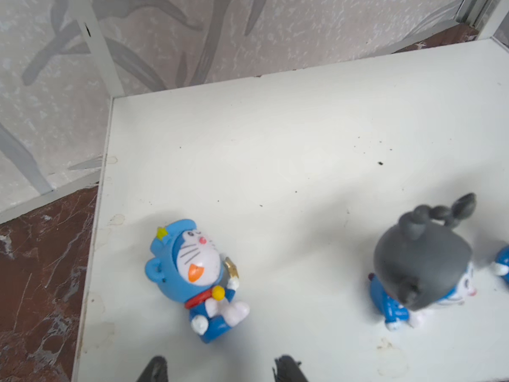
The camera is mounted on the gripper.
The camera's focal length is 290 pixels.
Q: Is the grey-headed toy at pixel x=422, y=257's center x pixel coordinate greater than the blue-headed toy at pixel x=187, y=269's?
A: yes
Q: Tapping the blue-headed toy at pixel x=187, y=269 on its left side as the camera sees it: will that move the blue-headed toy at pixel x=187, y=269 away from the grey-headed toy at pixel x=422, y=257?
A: no
